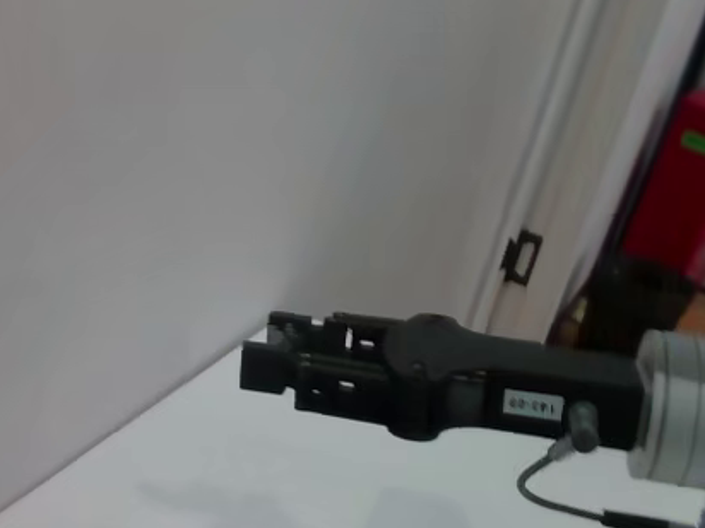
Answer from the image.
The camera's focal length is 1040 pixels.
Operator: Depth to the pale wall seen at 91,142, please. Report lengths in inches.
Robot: 18.3 inches
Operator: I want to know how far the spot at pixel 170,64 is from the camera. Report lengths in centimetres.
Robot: 50.1 centimetres
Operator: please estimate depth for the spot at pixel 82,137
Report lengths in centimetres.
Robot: 45.8 centimetres
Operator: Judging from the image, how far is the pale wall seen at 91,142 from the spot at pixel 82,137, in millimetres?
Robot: 8 millimetres
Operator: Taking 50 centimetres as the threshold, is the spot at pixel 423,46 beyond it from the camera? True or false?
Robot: true
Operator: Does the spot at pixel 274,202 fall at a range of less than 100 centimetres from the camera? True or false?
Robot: true
